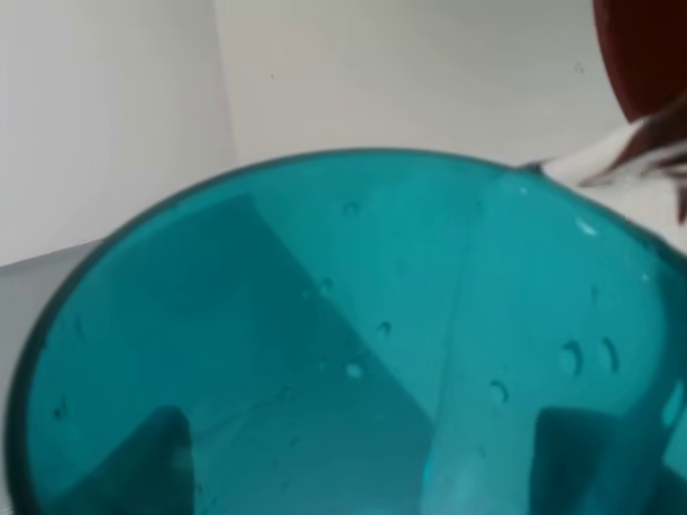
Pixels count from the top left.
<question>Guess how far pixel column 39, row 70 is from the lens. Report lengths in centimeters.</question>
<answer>about 44.8 cm</answer>
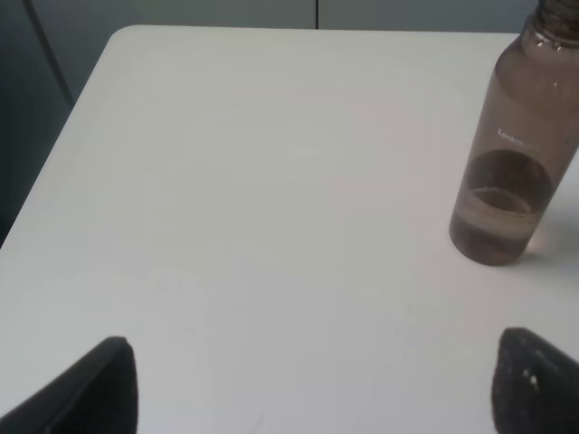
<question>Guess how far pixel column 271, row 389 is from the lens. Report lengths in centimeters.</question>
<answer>about 37.5 cm</answer>
